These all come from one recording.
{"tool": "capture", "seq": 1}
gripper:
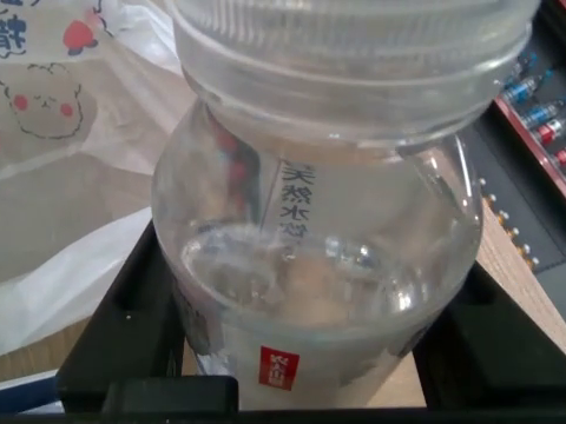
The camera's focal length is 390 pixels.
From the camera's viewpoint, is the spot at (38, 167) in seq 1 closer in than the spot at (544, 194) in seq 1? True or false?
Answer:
True.
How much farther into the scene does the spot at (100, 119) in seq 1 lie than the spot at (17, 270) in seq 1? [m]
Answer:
0.123 m.
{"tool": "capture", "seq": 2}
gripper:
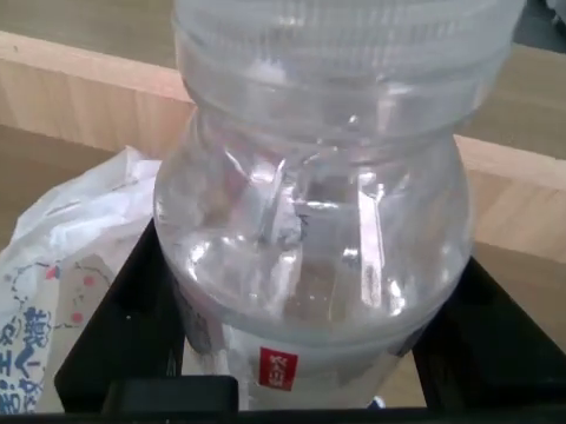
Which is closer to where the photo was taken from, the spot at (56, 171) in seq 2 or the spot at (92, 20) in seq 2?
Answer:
The spot at (92, 20) in seq 2.
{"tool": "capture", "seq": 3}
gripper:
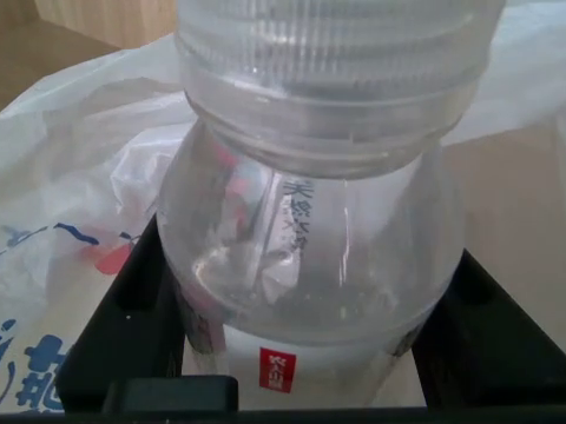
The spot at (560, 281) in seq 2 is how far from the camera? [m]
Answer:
0.559 m.
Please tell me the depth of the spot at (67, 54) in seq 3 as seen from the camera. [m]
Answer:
0.345 m.
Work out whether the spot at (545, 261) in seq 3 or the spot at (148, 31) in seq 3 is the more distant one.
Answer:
The spot at (148, 31) in seq 3.
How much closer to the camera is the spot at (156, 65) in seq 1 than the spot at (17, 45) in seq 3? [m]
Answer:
0.063 m.
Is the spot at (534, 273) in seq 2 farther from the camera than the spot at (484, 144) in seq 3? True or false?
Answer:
True.
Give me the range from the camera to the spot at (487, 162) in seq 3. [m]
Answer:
0.291 m.
